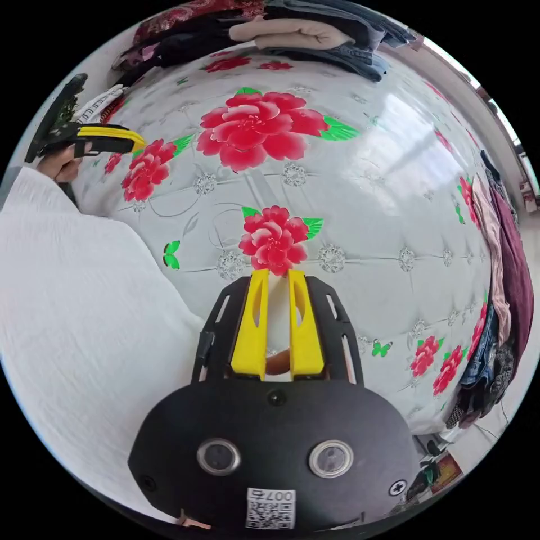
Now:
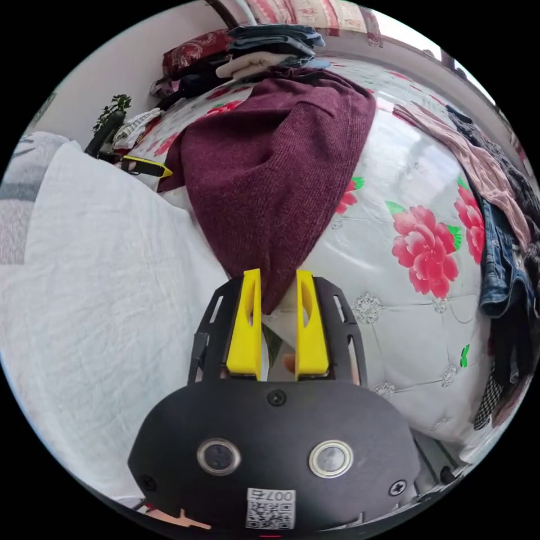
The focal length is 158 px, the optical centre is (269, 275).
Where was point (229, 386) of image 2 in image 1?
on the gripper
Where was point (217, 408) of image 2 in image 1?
on the gripper
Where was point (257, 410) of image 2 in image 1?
on the gripper
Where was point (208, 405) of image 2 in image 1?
on the gripper
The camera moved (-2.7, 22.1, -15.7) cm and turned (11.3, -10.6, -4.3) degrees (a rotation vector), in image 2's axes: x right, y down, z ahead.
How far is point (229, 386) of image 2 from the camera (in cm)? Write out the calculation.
Same point in image 1: it moves with the camera, so can't triangulate
Depth ~ 4.7 cm
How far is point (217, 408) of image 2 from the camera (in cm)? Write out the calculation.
Same point in image 1: it moves with the camera, so can't triangulate
Depth ~ 4.0 cm
